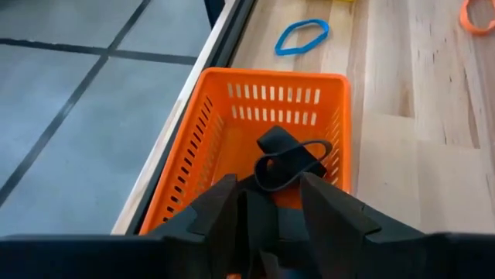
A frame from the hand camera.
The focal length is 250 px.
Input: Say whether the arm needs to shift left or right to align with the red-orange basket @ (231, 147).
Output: left
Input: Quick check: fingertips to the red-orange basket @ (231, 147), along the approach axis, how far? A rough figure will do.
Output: roughly 4 in
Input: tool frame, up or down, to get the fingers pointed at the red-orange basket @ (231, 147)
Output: down
